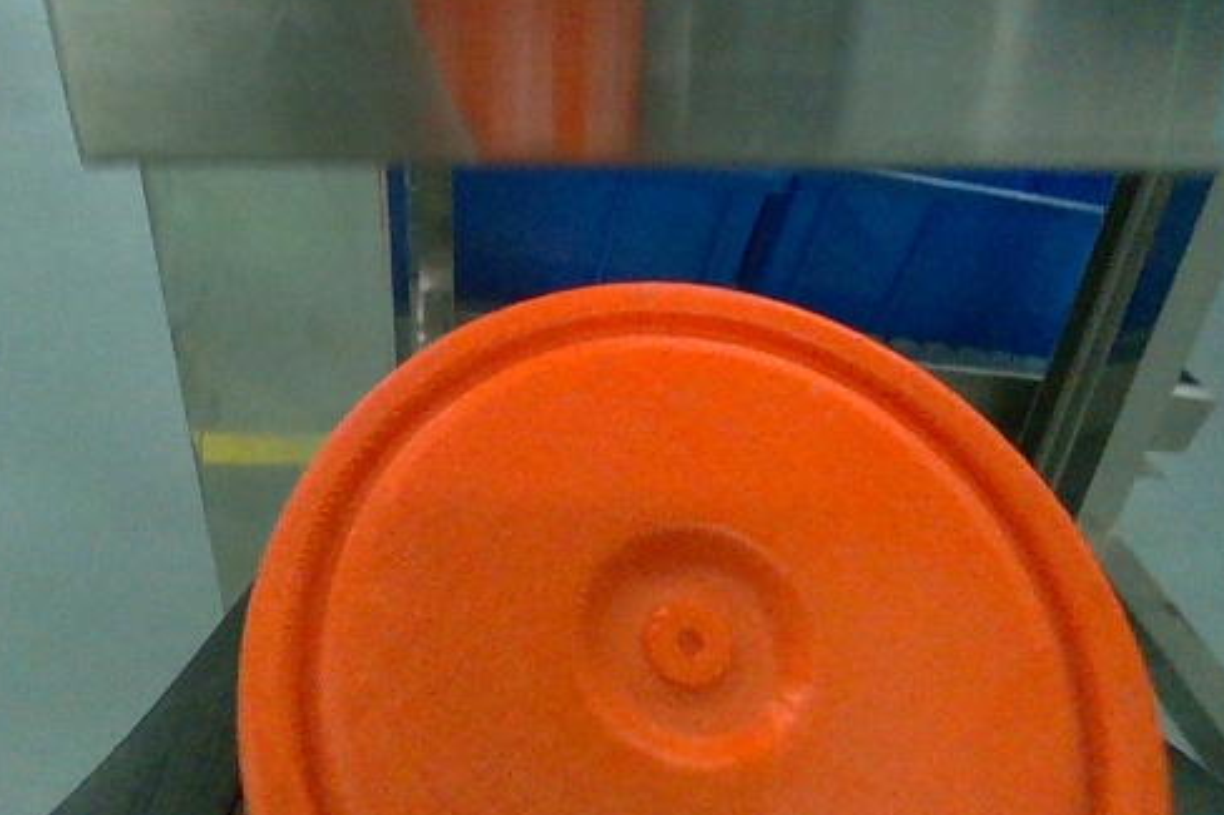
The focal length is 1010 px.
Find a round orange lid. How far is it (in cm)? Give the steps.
Pixel: (660, 578)
Edge pixels: (262, 579), (1102, 579)
Apparent size = 1102 - 262 = 840 px
Actual size ≈ 5.3 cm
Depth = focal length * actual size / apparent size = 1010 * 5.3 / 840 = 6.4 cm
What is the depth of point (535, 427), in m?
0.064
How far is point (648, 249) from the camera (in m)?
0.921
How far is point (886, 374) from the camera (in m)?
0.065
